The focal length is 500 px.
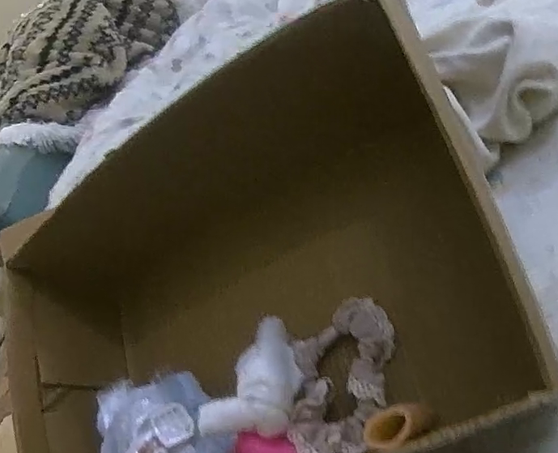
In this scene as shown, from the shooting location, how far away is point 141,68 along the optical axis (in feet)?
3.148

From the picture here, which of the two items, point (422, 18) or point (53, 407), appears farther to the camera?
point (422, 18)

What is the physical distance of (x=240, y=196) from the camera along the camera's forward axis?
0.323 meters

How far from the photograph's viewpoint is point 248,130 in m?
0.270

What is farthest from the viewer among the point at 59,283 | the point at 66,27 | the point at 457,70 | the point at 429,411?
the point at 66,27

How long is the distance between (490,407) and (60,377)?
26.8cm

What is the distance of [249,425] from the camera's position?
22.2 cm

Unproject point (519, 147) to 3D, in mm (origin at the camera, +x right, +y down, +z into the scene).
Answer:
(142, -56, 282)

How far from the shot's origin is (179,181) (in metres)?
0.294

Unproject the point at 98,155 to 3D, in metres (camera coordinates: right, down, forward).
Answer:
(-0.256, -0.112, 0.677)

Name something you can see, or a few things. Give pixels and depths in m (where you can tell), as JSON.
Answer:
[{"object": "white cloth", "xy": [518, 78], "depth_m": 0.256}, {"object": "white plush", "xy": [264, 377], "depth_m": 0.224}, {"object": "orange tube", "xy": [396, 427], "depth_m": 0.189}, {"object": "open cardboard box", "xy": [477, 207]}, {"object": "beige scrunchie", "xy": [356, 346], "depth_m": 0.255}]

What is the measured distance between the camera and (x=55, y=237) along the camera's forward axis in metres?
0.303

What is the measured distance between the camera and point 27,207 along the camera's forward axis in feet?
2.153

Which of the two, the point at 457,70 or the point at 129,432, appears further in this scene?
the point at 457,70

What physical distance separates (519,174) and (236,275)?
0.603 ft

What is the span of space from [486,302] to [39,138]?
72.2cm

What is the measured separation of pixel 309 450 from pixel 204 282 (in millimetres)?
146

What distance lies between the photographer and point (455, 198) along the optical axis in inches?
9.94
